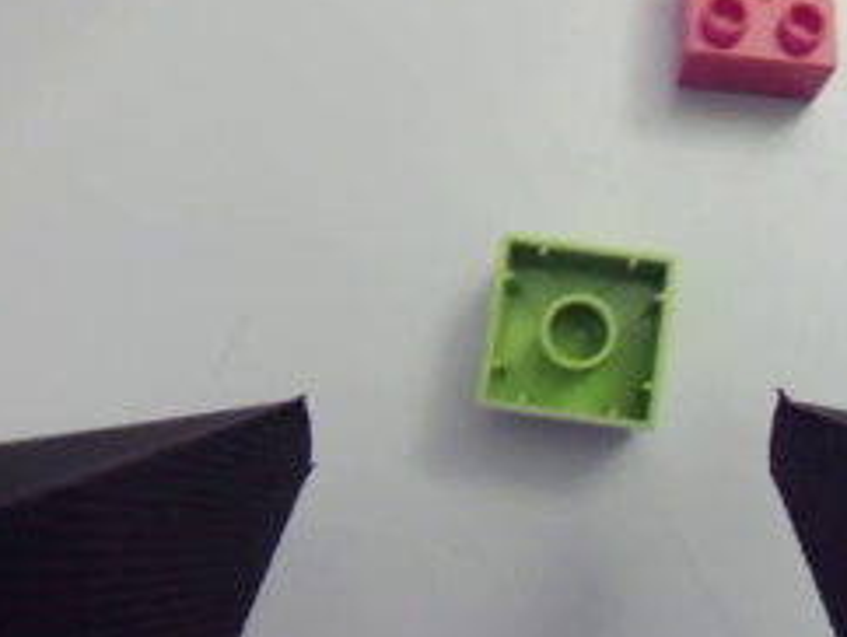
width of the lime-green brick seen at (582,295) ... 3 centimetres.
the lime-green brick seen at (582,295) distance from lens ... 14 centimetres.
